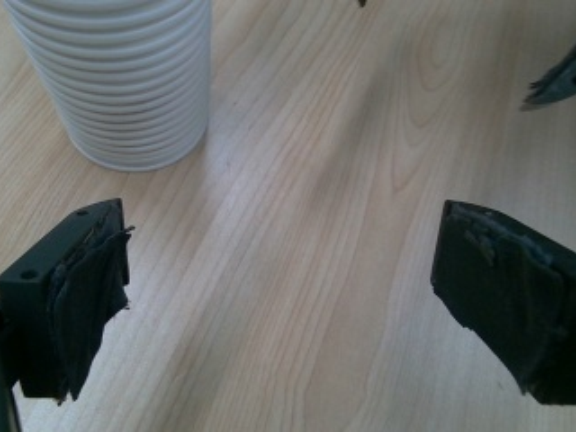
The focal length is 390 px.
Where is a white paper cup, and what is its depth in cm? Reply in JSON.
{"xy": [117, 51], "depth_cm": 12.4}
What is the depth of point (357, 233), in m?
0.184
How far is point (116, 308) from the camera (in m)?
0.094
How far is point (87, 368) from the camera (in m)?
0.079
